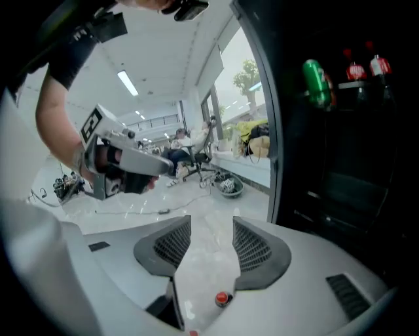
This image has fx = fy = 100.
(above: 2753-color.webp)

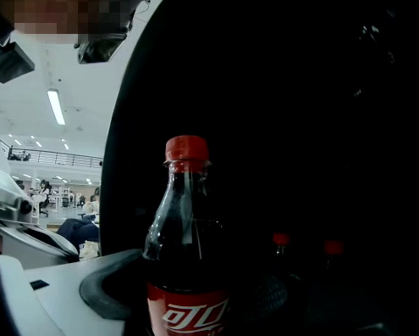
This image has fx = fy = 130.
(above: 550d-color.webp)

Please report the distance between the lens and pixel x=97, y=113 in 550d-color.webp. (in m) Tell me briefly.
Roughly 2.17 m.
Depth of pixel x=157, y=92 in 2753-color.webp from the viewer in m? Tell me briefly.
Its depth is about 2.76 m.
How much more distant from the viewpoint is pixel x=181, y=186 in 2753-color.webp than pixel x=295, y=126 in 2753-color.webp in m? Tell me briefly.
It's 1.45 m farther away.
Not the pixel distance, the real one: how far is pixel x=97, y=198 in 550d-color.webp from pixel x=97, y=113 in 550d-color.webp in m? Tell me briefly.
That's roughly 1.93 m.
